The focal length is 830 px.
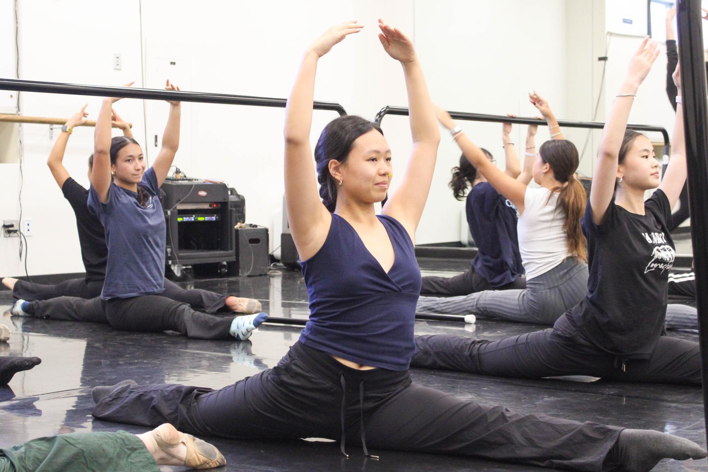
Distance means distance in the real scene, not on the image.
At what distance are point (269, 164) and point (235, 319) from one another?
14.0ft

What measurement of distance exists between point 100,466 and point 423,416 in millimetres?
716

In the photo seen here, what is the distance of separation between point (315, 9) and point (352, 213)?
21.2ft

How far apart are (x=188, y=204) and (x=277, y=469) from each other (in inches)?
196

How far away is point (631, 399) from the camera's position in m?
2.52

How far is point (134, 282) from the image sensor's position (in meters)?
3.89

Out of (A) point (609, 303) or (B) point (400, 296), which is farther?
(A) point (609, 303)

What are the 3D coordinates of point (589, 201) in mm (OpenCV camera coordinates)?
(729, -106, 2541)

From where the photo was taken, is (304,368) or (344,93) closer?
(304,368)

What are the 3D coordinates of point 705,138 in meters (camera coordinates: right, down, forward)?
(0.46, -0.13, 1.07)

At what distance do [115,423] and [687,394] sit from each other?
174 cm

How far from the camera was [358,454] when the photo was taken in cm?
194

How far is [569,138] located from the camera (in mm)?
7890

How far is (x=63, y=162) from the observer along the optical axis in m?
6.35

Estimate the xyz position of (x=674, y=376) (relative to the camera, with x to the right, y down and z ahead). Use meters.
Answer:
(1.04, 0.46, 2.66)

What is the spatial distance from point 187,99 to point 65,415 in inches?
61.5

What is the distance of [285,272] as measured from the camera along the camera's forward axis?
7.18m

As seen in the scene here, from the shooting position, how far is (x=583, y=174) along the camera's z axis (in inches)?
308

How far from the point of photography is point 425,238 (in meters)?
8.56

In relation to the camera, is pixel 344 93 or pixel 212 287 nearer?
pixel 212 287

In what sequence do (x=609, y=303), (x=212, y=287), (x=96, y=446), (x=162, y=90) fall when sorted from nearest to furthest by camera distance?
(x=96, y=446), (x=609, y=303), (x=162, y=90), (x=212, y=287)

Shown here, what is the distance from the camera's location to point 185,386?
2187 millimetres

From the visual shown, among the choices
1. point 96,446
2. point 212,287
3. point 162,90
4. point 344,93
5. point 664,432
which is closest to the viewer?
point 96,446
